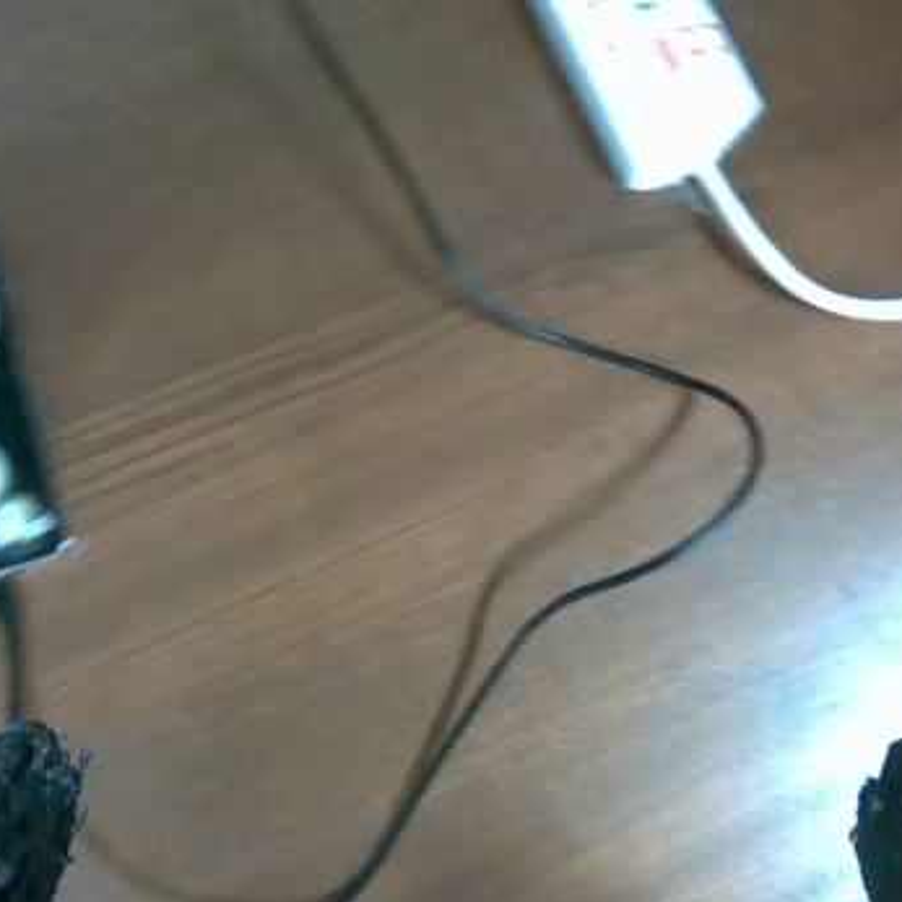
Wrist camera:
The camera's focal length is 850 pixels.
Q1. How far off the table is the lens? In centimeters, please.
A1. 37.1

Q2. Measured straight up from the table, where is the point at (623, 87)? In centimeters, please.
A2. 2.8

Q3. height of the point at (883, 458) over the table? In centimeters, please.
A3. 0.0

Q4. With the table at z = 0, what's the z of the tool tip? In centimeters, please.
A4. 27.3

